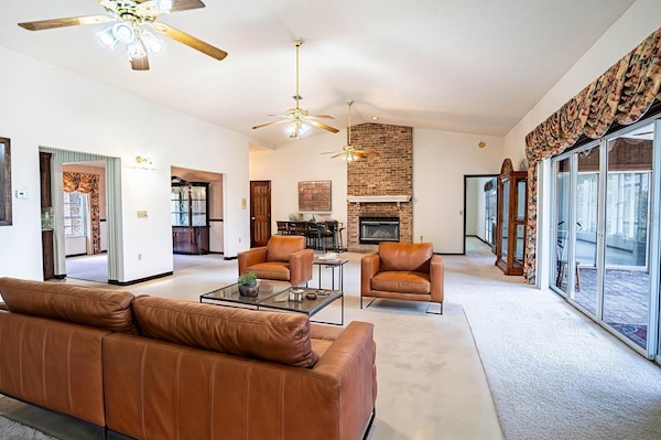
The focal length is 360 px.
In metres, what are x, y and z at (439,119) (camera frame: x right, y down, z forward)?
(2.37, -2.19, 7.82)

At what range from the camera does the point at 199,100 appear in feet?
20.5

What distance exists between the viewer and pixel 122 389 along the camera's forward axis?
1.73 metres

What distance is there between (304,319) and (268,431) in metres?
0.47

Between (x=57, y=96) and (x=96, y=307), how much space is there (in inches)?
162

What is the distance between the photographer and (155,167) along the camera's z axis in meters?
6.18

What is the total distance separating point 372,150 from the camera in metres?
9.69

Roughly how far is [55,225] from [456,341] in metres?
6.79

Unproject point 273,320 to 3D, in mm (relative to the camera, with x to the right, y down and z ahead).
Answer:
(-241, 426, 1515)

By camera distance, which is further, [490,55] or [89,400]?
[490,55]

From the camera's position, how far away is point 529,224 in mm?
5694

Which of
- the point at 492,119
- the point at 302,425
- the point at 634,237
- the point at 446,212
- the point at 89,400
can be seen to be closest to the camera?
the point at 302,425

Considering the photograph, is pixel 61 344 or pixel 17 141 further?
pixel 17 141

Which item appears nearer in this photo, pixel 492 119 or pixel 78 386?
pixel 78 386

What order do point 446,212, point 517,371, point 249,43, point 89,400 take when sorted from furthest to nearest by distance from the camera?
point 446,212, point 249,43, point 517,371, point 89,400

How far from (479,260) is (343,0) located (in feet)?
21.6

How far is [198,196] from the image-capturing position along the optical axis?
957 centimetres

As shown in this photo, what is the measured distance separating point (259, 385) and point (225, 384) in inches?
6.4

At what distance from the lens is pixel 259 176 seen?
11.0 m

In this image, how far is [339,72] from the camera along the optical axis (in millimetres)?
5520

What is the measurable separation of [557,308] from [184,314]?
4.54m

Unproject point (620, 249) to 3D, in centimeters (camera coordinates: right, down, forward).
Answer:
(307, 31, 378)

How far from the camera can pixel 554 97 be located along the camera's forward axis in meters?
4.65
